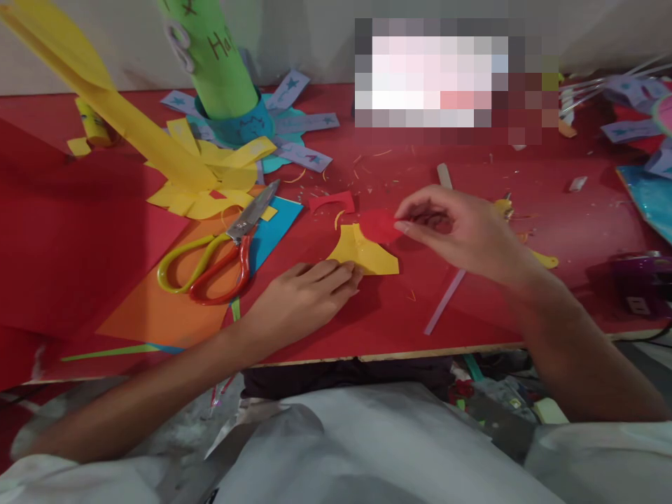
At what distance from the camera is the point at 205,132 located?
1.097ft

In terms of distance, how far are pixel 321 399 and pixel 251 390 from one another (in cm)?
15.6

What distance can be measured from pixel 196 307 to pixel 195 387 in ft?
0.369

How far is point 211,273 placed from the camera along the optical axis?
0.899 feet

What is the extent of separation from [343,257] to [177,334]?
24.7cm

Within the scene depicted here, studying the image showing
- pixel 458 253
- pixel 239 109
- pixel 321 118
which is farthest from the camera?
pixel 321 118

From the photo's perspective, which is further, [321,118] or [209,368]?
[321,118]

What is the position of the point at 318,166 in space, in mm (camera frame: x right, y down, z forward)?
(-26, -167, 331)

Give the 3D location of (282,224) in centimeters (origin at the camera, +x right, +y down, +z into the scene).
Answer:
(-7.4, -5.1, 30.4)

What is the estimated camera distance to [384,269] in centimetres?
29.2

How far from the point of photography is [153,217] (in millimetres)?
290

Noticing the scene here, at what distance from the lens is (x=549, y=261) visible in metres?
0.301

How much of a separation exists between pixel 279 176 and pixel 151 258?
0.754 feet

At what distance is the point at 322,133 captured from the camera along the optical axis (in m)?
0.348

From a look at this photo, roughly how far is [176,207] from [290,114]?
26.0 centimetres

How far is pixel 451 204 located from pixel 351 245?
0.136 meters

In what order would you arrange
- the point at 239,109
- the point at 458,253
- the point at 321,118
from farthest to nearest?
the point at 321,118 → the point at 239,109 → the point at 458,253

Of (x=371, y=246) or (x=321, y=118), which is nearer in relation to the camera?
(x=371, y=246)

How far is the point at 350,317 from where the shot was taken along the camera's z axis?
28.0 centimetres

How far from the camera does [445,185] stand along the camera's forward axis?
33.9 centimetres

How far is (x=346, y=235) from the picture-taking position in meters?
0.303

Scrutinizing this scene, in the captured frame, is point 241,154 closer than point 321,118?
Yes

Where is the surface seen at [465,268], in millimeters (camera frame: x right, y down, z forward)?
(115, 20, 206)
